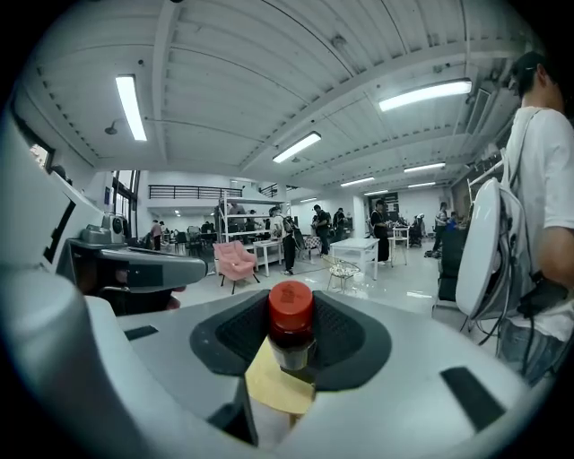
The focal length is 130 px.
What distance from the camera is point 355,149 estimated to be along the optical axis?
293.8 centimetres

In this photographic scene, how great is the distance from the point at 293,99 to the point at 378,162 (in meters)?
3.35

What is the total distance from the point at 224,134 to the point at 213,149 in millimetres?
670

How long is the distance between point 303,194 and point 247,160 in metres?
2.81

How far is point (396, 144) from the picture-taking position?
2258mm

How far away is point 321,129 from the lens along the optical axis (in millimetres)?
2260

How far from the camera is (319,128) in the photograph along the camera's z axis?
2234 millimetres

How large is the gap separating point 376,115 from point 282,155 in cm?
191.0

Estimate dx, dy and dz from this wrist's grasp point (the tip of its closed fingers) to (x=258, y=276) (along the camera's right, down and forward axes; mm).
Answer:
(-714, 1132, 2888)

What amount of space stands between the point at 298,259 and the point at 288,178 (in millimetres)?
2874

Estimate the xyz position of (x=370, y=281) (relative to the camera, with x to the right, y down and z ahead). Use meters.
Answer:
(1.537, 1.052, 2.244)

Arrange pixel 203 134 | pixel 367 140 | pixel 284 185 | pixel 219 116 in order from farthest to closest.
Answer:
pixel 284 185 → pixel 367 140 → pixel 203 134 → pixel 219 116

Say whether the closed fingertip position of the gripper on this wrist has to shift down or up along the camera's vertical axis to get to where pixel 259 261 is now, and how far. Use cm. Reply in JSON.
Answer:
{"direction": "down", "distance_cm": 92.9}

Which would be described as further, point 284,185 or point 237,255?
point 284,185

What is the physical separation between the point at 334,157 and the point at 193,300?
4.63 m

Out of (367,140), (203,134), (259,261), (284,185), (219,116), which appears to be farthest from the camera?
(284,185)

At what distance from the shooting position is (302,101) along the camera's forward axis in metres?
1.57

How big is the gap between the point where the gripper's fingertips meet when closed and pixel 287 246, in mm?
2896

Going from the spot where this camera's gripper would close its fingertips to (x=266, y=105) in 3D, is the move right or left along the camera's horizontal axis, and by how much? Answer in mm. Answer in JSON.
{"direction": "left", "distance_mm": 336}

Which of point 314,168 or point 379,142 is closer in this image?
point 379,142

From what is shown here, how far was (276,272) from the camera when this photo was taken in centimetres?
321.2

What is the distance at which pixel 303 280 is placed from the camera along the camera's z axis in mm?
2723

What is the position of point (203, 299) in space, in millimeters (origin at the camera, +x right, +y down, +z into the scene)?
(-1527, 1311, 1976)

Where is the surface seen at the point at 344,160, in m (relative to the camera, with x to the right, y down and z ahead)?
(1.501, -1.770, 3.346)

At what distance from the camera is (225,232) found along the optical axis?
116.84 inches

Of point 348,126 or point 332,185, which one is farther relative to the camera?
point 332,185

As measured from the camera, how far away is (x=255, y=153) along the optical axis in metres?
2.93
